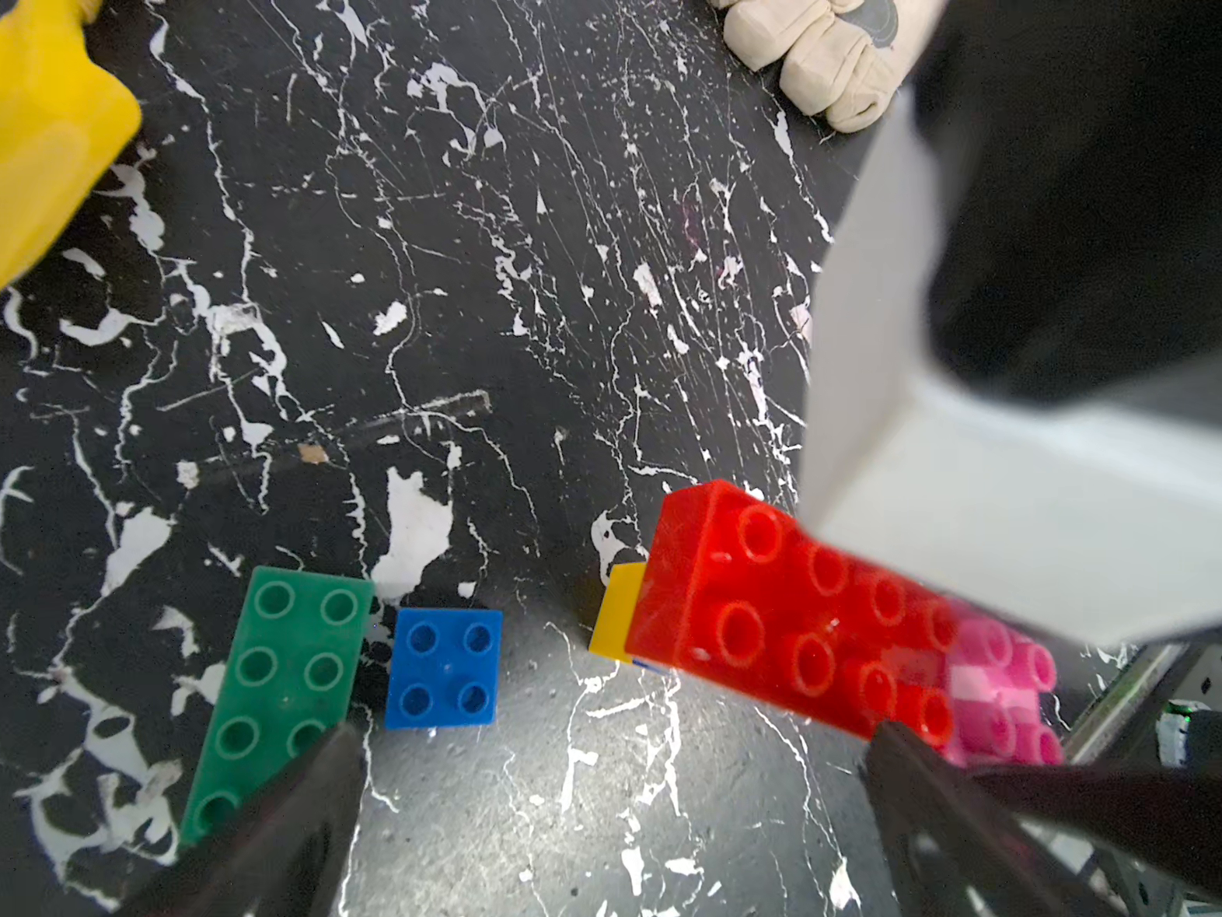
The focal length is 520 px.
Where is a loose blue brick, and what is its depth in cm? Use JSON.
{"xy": [446, 670], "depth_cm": 15.6}
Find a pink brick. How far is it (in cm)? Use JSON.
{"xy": [1006, 694], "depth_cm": 10.6}
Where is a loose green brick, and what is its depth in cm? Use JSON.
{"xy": [275, 678], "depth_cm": 13.9}
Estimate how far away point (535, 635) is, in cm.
18.7
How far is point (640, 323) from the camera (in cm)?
23.3
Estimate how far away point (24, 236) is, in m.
0.135
